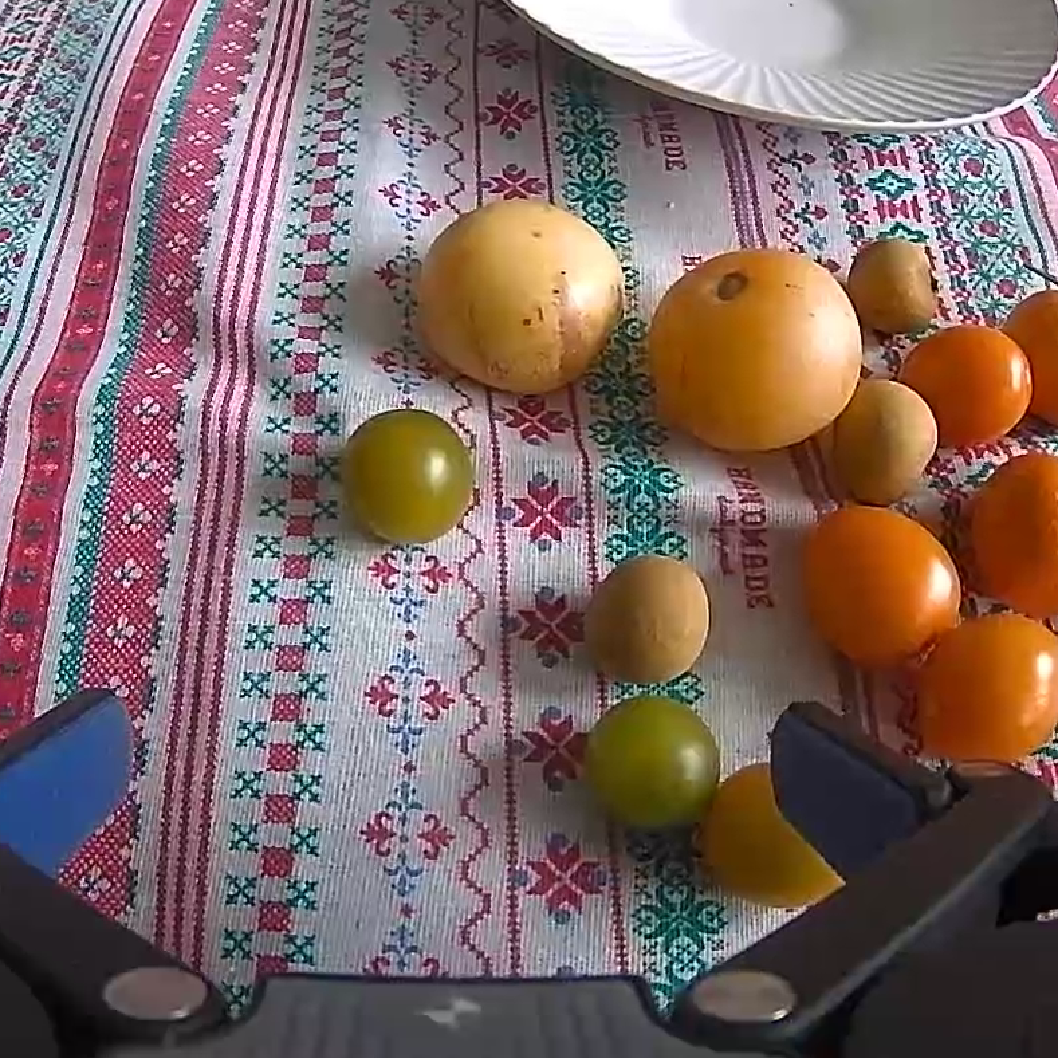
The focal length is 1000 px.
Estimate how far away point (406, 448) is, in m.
0.212
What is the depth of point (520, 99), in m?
0.298
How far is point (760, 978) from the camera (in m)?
0.062
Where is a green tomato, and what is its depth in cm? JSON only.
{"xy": [402, 467], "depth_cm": 21.2}
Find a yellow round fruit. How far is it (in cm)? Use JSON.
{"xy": [522, 284], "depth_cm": 22.6}
